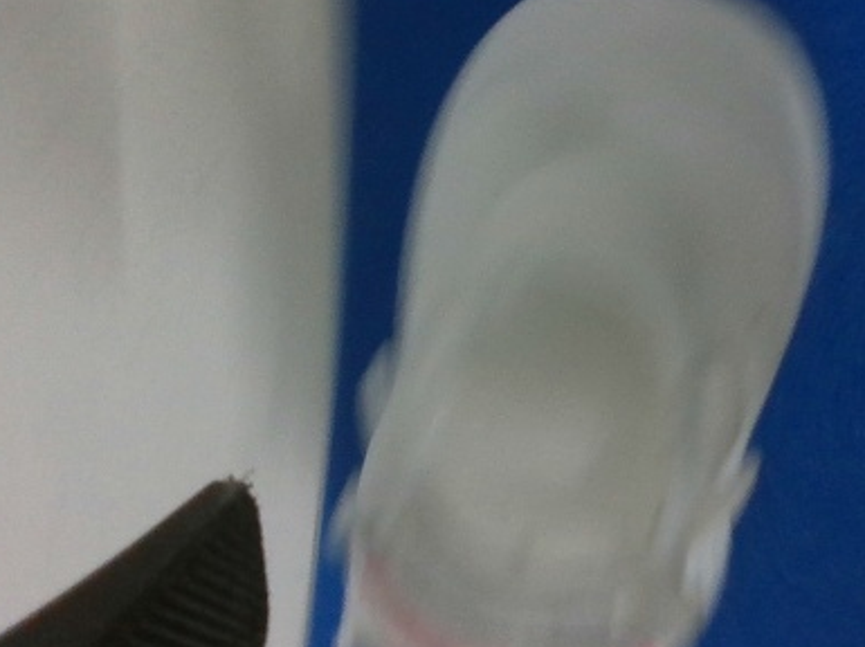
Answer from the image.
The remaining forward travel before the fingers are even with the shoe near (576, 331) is 4.2 cm.
